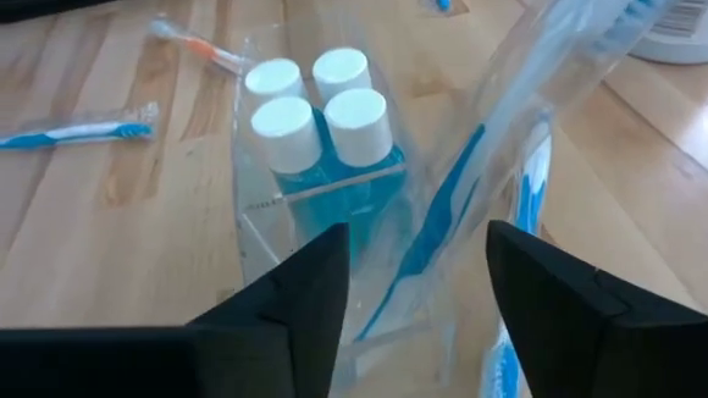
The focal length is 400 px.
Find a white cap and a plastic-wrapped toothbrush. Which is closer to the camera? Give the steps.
White cap: pixel (283, 119), depth ≈ 14.2 cm
Plastic-wrapped toothbrush: pixel (164, 27), depth ≈ 39.3 cm
Comparison: 14.2 < 39.3
Answer: white cap
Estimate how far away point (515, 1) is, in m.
0.356
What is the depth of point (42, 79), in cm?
36.5
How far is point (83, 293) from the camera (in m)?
0.216
